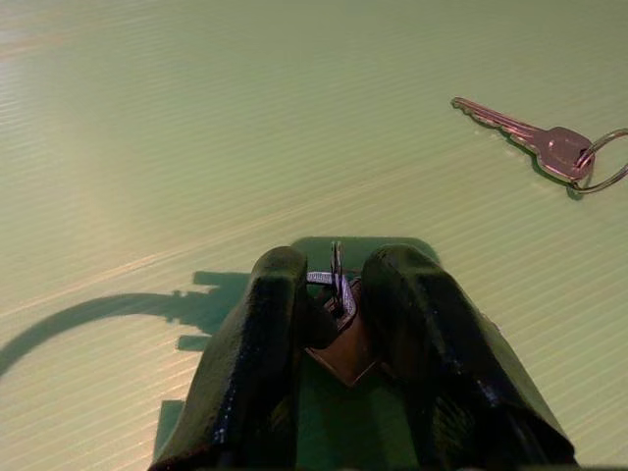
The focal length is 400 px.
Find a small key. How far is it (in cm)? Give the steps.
Location: (556, 147)
Edge pixels: (454, 99), (592, 168)
Size in pixels = sqrt((592 - 454)**2 + (168 - 99)**2) = 154 px
Real size ~ 5.2 cm
Depth = focal length * real size / size in pixels = 400 * 5.2 / 154 = 13.5 cm
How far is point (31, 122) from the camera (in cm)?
13.2
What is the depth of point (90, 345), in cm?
10.1
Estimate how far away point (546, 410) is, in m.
0.06
